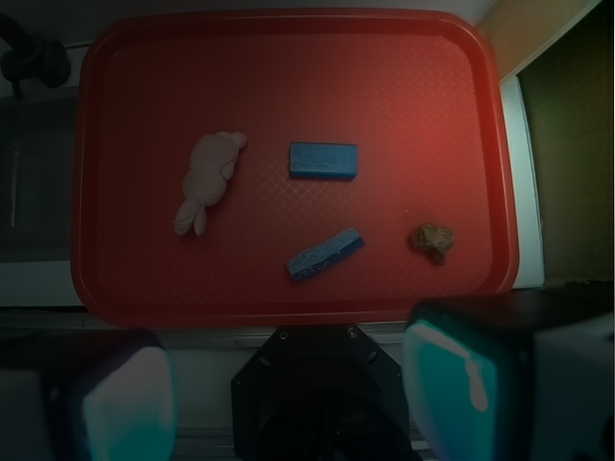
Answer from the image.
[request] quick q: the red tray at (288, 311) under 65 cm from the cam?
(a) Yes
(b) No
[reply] (a) Yes
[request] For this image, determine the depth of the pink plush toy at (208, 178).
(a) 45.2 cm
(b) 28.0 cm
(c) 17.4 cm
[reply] (b) 28.0 cm
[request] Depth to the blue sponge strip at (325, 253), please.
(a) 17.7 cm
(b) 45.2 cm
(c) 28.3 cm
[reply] (c) 28.3 cm
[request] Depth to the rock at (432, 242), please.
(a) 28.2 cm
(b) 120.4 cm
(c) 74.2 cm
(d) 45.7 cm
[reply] (a) 28.2 cm
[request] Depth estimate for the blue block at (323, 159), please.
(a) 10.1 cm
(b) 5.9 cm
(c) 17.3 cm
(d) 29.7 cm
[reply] (d) 29.7 cm
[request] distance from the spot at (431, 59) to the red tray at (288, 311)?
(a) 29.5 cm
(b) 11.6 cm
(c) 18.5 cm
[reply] (a) 29.5 cm
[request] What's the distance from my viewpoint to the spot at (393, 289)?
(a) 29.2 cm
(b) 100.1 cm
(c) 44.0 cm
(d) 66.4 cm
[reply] (a) 29.2 cm
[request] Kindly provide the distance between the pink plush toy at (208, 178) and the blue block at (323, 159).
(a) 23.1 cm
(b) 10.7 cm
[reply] (b) 10.7 cm
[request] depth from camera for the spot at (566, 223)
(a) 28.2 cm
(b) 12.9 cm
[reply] (a) 28.2 cm
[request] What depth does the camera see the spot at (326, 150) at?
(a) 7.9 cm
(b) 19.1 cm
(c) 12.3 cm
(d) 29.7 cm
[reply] (d) 29.7 cm
